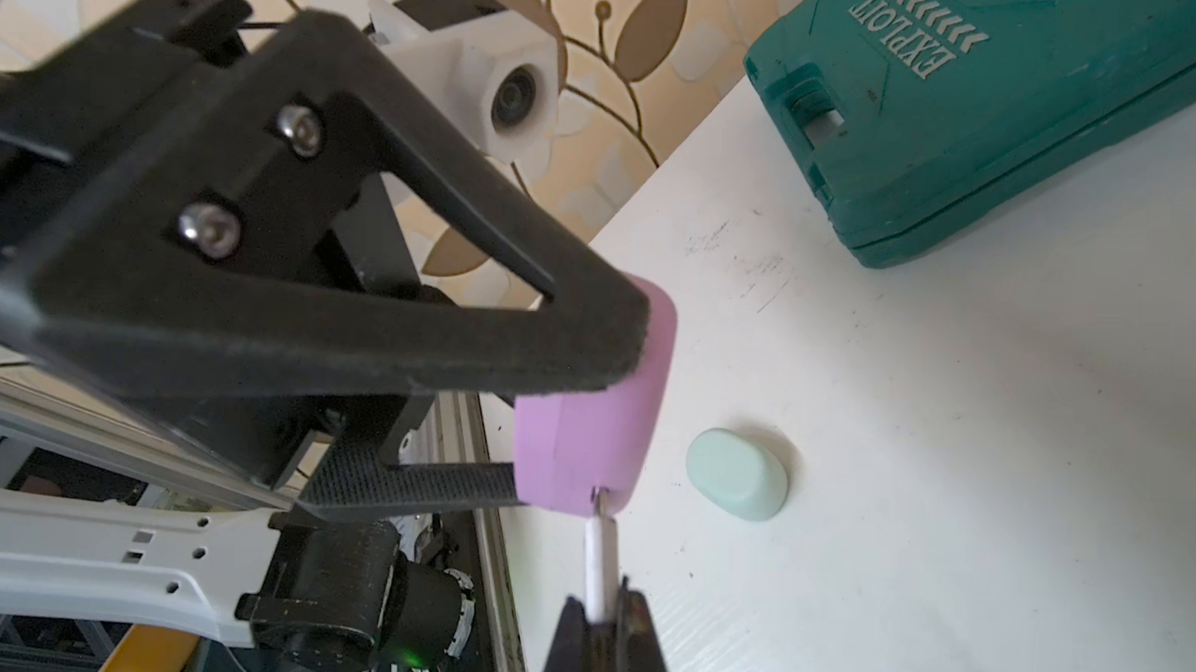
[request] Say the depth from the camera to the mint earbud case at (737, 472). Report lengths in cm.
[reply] 28.3cm
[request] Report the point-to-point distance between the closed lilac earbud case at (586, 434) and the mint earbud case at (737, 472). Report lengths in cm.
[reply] 21.0cm
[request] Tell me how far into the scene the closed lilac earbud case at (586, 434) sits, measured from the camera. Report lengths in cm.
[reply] 9.5cm
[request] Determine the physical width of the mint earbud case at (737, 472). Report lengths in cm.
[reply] 3.8cm
